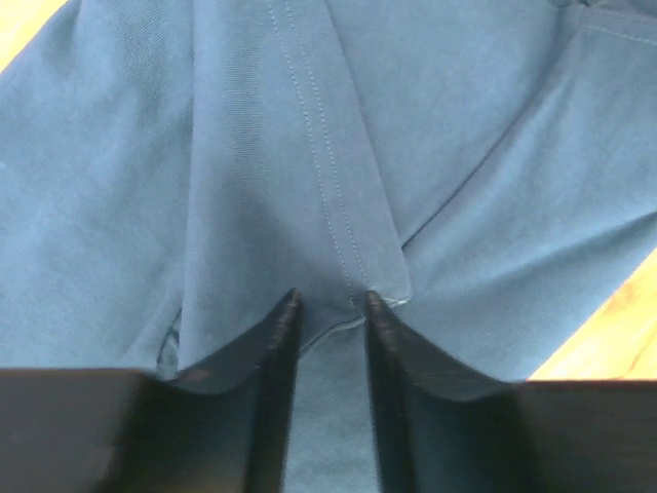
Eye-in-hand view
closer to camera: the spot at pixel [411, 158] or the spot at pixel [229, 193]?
The spot at pixel [229, 193]

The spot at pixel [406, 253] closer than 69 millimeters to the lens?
No

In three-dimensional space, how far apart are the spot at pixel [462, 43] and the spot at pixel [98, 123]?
About 147 millimeters

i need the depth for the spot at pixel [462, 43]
About 158 millimeters

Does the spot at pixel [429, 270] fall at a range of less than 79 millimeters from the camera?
No

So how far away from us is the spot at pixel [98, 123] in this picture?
About 155 millimeters

